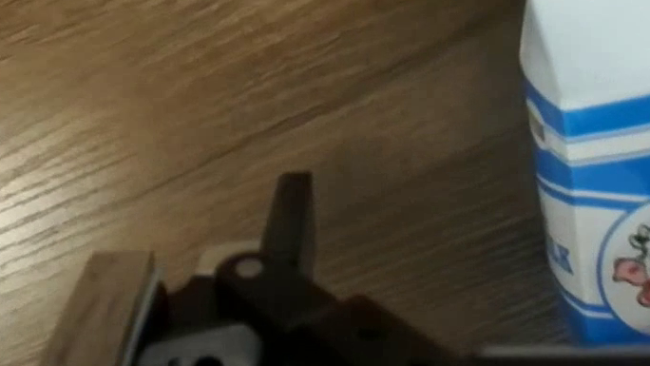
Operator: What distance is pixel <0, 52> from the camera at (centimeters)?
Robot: About 19.6 centimeters.
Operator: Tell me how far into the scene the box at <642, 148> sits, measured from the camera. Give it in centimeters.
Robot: About 14.5 centimeters.
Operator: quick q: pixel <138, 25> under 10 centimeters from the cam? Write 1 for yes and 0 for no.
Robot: 0
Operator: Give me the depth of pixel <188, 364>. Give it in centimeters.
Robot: About 11.7 centimeters.
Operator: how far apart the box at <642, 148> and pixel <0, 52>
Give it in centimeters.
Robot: About 16.7 centimeters.
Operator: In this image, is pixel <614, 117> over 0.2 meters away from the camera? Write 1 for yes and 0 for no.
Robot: 0
